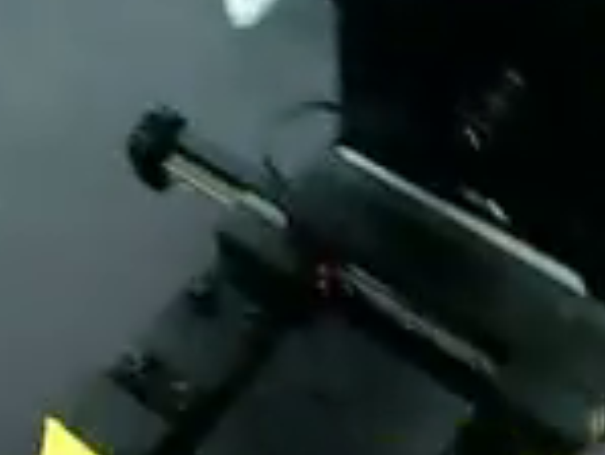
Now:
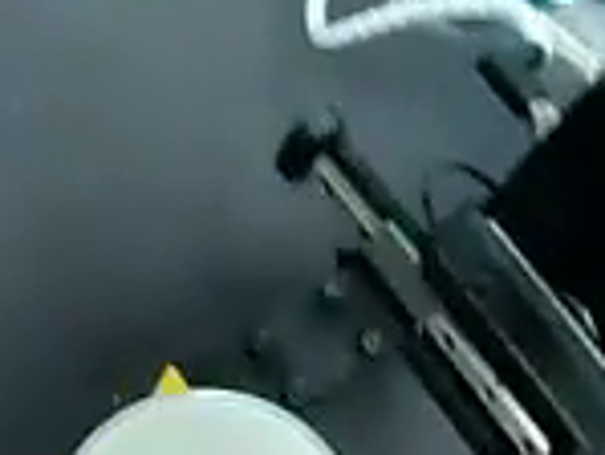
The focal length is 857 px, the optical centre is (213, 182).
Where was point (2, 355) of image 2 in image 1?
hidden
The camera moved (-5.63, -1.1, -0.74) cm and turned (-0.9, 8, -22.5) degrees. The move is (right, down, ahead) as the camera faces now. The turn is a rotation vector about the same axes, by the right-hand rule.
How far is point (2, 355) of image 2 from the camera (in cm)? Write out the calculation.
In image 1: hidden, so can't triangulate
Depth by eye ≈ 33.7 cm
